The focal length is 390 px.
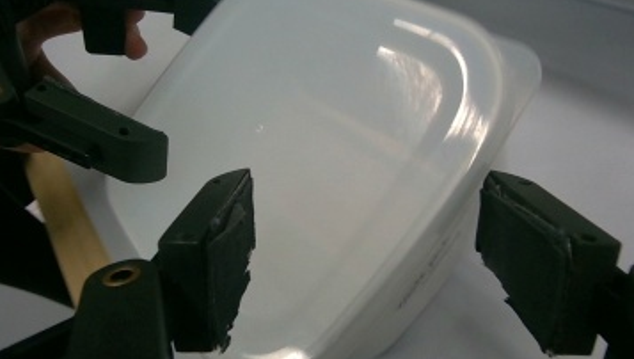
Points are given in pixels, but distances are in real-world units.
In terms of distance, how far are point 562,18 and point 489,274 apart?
121 mm

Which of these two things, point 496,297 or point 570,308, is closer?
point 570,308

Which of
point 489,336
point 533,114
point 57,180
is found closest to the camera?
point 489,336

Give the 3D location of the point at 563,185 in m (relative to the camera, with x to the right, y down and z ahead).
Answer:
(0.093, 0.002, 0.140)

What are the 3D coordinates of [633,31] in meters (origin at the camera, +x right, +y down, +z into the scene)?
(0.131, -0.061, 0.152)

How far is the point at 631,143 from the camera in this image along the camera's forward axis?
13.6cm

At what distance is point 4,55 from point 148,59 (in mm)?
179

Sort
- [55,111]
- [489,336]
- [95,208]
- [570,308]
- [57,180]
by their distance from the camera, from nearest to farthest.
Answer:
[570,308]
[55,111]
[489,336]
[95,208]
[57,180]

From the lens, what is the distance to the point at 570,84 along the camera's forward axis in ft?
0.507

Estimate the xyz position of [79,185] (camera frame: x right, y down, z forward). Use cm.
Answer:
(-15.6, 0.4, 25.9)

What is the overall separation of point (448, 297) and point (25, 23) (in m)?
0.206

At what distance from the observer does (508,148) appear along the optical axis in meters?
0.155

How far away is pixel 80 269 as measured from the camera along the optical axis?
242mm

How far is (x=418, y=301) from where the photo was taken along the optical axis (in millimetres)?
146

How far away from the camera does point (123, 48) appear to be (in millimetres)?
189

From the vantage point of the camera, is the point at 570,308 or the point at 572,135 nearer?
the point at 570,308

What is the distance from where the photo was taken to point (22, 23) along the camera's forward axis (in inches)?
6.54

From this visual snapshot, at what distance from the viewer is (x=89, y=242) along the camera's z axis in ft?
0.804

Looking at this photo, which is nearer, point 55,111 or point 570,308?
point 570,308

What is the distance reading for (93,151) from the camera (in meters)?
0.114

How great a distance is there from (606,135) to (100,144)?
175mm

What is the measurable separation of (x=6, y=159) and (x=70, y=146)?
29.8 cm
